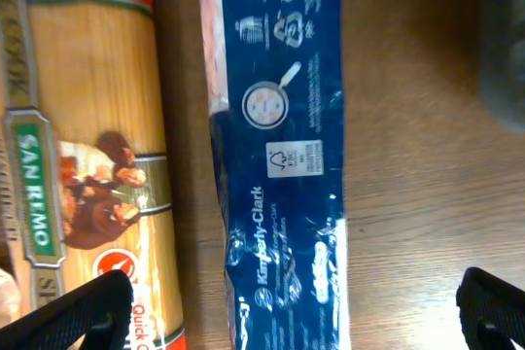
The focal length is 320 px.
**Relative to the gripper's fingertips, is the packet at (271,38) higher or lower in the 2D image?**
Higher

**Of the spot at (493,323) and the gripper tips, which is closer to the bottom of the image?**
The spot at (493,323)

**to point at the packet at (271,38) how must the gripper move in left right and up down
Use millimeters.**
Left by 12 millimetres / up by 67 millimetres

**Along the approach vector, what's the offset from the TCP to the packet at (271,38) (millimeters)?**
Roughly 56 millimetres

